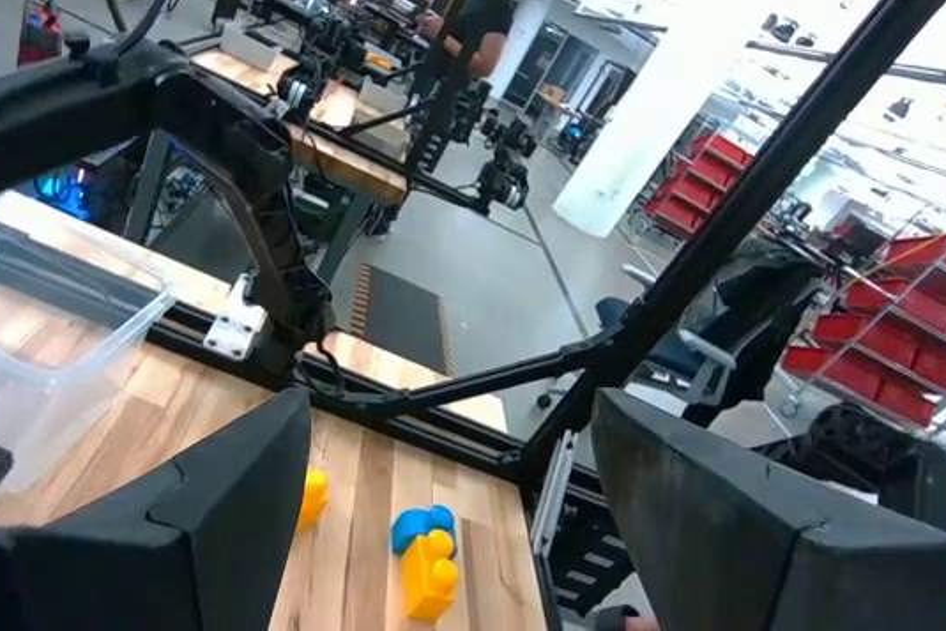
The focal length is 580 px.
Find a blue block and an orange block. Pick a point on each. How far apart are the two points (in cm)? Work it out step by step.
Blue block: pixel (411, 524), depth ~ 56.7 cm
Orange block: pixel (430, 575), depth ~ 51.9 cm
Offset in the image plane ~ 3.4 cm
Depth offset = 56.7 - 51.9 = 4.8 cm
Straight-line distance = sqrt(offset in the image plane**2 + depth offset**2) = sqrt(3.4**2 + 4.8**2) = 5.9 cm
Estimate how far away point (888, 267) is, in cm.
370.2
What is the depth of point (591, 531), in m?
0.792
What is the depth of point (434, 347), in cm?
278.5
